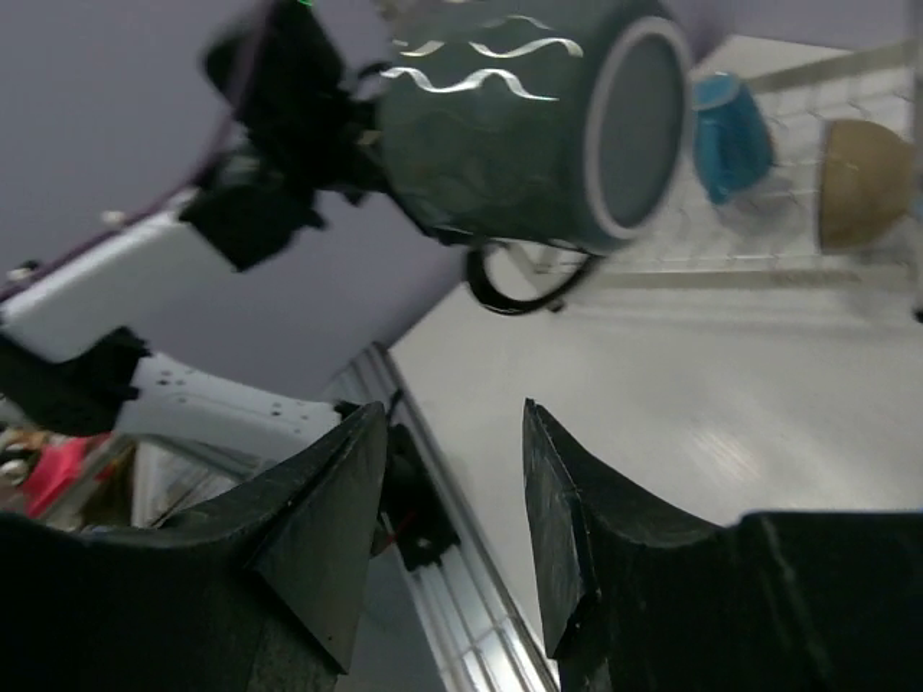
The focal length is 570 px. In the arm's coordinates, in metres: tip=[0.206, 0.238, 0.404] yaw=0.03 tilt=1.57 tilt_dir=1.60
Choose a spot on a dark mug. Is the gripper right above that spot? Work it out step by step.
Dark mug: pixel (534, 121)
Going straight down, the gripper lands at: (779, 666)
Error right in the image ≈ 0.037 m, after correcting for the viewing angle (in raw pixels, the point is left of the landing spot)
Error up in the image ≈ 0.094 m
Image right, in the arm's axes = (cos(yaw), sin(yaw)) = (cos(0.03), sin(0.03)) = (1.000, 0.030)
Image up, in the arm's axes = (-sin(yaw), cos(yaw)) = (-0.030, 1.000)
Move = error right · image right + error up · image up = 0.037 · (1.000, 0.030) + 0.094 · (-0.030, 1.000) = (0.034, 0.095) m
Goal = tip + move = (0.206, 0.238) + (0.034, 0.095) = (0.240, 0.333) m
Length of the move = √(0.034² + 0.095²) = 0.101 m
Lined up (within 0.02 m)? 0.101 ≥ 0.02, so no
